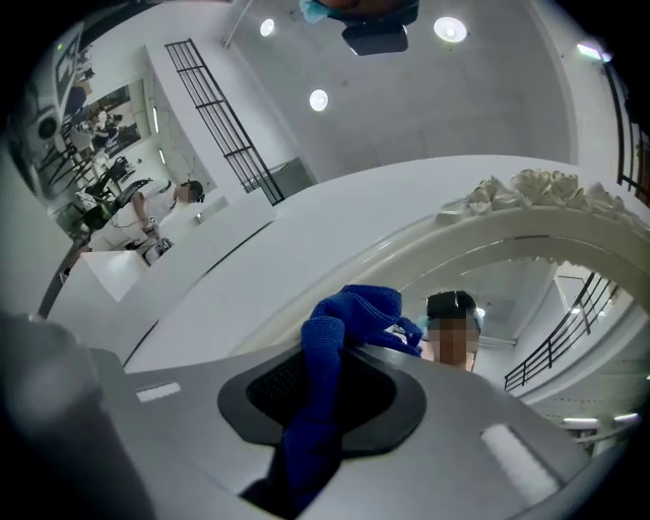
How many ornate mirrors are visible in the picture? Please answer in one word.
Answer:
One
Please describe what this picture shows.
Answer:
The picture is a tilted, wide-angle view of a bright white interior with a decorative framed mirror, black railings, people in the room, and a blue item in the foreground.
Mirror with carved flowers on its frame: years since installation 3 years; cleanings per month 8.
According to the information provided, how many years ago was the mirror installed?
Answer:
3 years ago
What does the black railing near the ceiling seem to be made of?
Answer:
It seems to be made of metal.
What's the depth to the cloth located at [349, 311]? Tell me briefly.
Answer:
0.101 metres from the camera.
